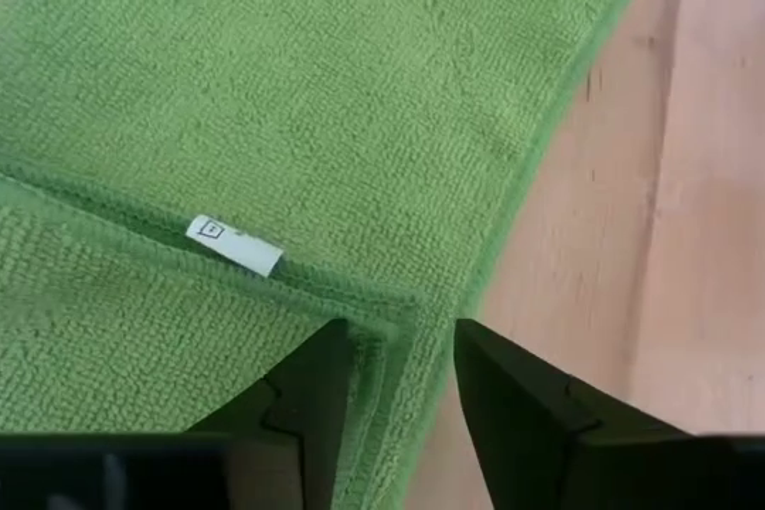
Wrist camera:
The up/down offset of the white tag from the tool axis, in the end effector's frame, is 1.7 cm up.
The left/right gap between the gripper fingers and the white tag measures 4.1 cm left.
To be level with the white tag, the gripper must still advance 1.5 cm.
